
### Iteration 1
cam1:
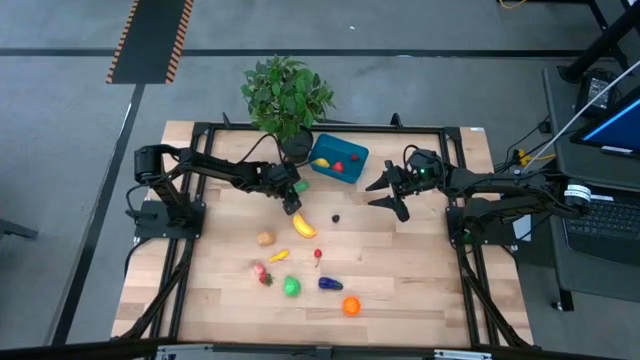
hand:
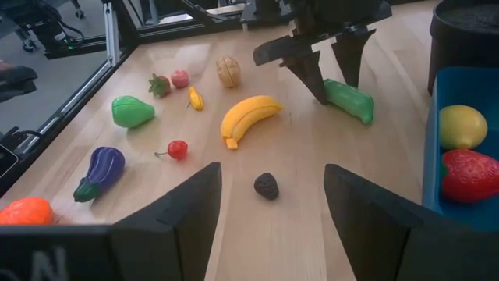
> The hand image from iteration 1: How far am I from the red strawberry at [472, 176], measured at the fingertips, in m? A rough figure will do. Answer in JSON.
{"answer_m": 0.19}

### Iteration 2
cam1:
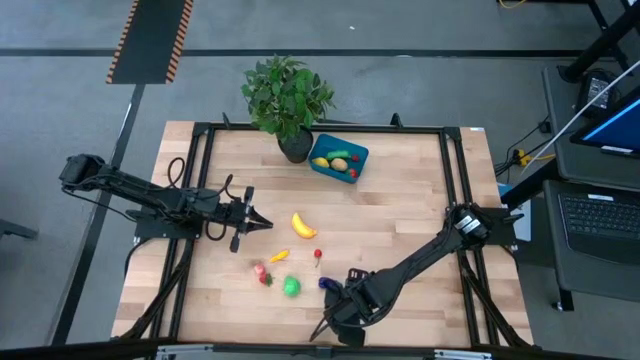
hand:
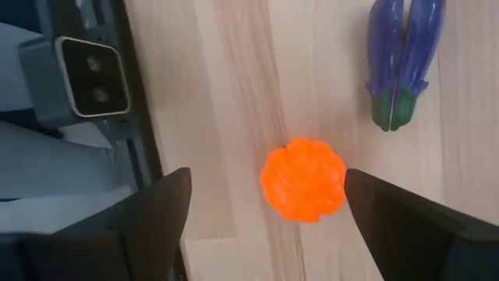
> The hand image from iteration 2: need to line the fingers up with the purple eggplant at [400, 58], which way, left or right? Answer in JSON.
{"answer": "right"}
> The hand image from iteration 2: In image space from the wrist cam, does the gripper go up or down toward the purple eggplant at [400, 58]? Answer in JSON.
{"answer": "up"}
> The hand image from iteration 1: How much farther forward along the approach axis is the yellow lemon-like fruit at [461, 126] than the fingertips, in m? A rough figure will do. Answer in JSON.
{"answer_m": 0.13}
